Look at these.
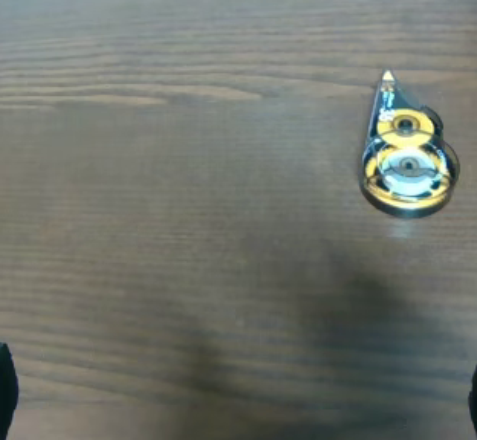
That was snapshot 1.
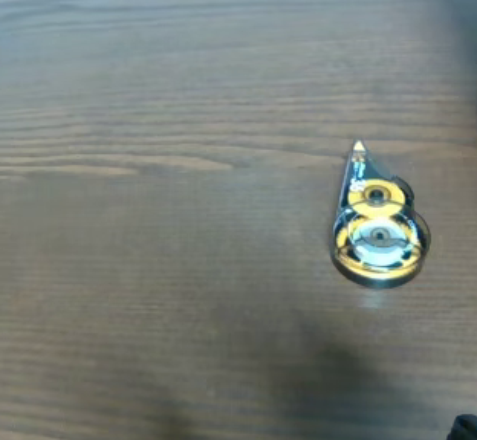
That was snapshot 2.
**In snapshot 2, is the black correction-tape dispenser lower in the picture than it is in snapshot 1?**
yes

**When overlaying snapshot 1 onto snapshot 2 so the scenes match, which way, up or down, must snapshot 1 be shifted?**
down

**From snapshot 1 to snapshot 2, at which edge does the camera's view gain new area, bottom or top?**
top

